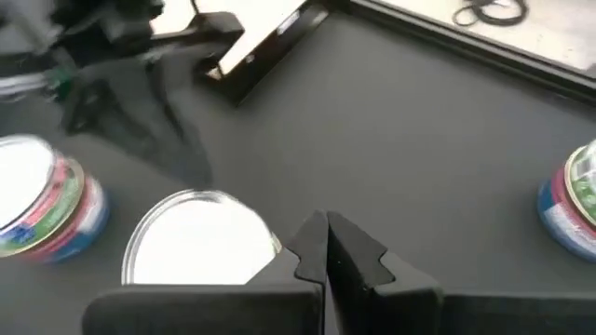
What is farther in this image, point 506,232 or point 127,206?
point 127,206

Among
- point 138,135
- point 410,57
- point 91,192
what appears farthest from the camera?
point 410,57

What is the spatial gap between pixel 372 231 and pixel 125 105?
200mm

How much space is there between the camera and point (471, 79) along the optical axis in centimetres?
32.3

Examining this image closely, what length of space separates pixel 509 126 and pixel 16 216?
1.356 feet

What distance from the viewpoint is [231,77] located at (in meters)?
0.317

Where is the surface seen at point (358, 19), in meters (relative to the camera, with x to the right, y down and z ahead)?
(0.080, -0.195, 0.390)

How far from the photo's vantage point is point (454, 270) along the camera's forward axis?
0.762ft

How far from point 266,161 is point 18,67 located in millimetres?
191

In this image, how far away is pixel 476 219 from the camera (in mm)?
250

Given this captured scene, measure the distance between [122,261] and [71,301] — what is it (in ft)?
0.156

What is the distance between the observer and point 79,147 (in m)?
0.327

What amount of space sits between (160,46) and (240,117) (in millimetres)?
155

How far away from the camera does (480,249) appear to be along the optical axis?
9.36 inches

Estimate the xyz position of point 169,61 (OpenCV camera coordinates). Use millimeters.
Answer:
(-70, -59, 165)

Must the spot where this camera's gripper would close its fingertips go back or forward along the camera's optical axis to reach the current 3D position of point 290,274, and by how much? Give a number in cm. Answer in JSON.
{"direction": "back", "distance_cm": 4.8}

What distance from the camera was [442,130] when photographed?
0.296m

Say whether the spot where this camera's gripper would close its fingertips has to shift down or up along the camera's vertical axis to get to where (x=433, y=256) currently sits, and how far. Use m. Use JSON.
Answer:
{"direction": "down", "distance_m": 0.050}

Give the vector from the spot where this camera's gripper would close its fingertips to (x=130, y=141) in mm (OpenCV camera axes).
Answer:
(-100, -34, 54)

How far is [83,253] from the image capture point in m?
0.267

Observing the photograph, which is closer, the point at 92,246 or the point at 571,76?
the point at 92,246

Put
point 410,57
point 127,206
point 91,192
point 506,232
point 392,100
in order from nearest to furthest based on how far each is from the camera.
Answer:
1. point 506,232
2. point 91,192
3. point 127,206
4. point 392,100
5. point 410,57

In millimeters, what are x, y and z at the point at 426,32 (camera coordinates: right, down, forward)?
(152, -160, 350)

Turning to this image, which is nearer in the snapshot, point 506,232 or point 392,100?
point 506,232

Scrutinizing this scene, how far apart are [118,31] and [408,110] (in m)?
0.261

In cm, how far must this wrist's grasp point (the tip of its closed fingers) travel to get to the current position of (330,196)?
16.5

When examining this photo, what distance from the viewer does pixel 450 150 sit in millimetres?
284
